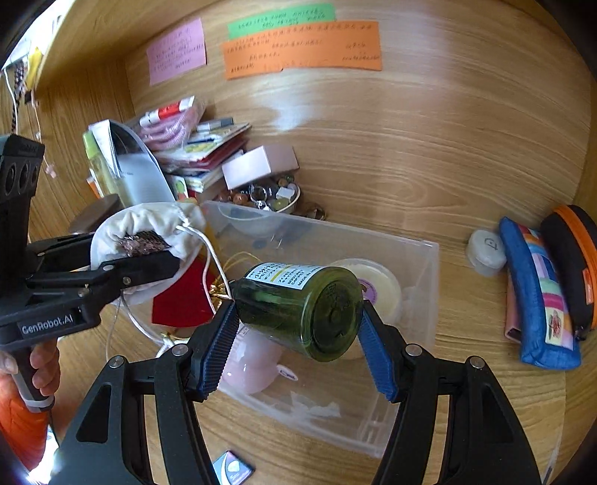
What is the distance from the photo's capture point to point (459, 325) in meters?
0.18

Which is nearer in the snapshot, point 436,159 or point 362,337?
point 362,337

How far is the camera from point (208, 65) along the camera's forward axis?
24.2 cm

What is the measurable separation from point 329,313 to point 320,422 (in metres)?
0.12

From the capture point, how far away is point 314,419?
0.14 metres

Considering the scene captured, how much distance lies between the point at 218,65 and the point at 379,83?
22.1 centimetres

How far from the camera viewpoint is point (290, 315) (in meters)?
0.09

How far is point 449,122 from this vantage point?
0.623ft

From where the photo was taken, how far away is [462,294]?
210mm

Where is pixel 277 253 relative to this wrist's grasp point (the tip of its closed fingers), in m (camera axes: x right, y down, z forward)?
(-0.022, -0.030, 0.148)

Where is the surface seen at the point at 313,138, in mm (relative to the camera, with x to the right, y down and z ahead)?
(24, -143, 276)

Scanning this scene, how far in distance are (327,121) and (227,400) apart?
12.55 inches

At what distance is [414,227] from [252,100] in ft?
0.94

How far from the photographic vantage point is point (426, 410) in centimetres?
4.4

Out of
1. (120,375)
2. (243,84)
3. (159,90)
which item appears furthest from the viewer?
(159,90)

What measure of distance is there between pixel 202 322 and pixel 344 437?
162 millimetres

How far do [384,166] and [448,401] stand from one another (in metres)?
0.27

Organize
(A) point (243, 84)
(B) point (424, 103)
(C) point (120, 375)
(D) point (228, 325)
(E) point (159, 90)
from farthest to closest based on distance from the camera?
(E) point (159, 90) → (A) point (243, 84) → (B) point (424, 103) → (D) point (228, 325) → (C) point (120, 375)

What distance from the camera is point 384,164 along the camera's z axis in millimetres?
260

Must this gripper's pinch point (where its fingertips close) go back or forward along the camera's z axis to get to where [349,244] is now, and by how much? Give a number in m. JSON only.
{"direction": "forward", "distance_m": 0.076}

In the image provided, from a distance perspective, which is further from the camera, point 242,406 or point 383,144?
point 383,144

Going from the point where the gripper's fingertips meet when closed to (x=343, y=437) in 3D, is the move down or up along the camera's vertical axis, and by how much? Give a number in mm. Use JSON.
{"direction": "down", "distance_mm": 110}

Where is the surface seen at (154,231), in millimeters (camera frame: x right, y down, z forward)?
(-81, -10, 115)

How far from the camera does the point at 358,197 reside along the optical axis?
304 mm

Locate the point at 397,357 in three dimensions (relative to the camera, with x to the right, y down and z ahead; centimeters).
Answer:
(3.6, 3.9, 7.0)

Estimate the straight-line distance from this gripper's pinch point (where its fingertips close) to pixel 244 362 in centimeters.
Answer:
4.8
